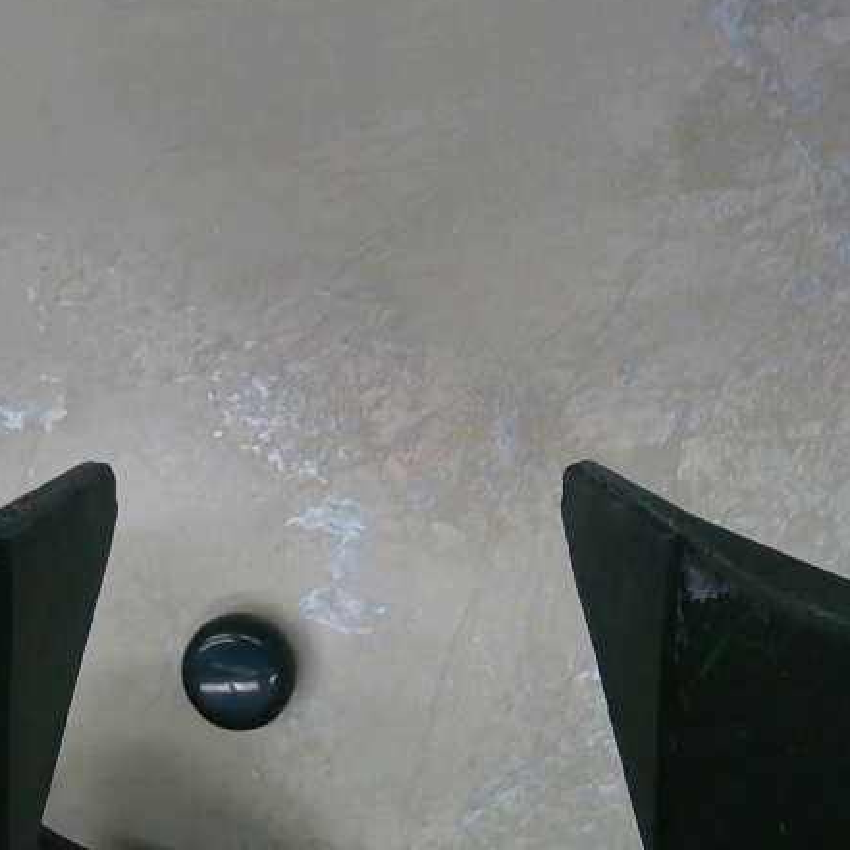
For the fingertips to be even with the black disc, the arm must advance 29mm.
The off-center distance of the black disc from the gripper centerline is 42mm to the left.
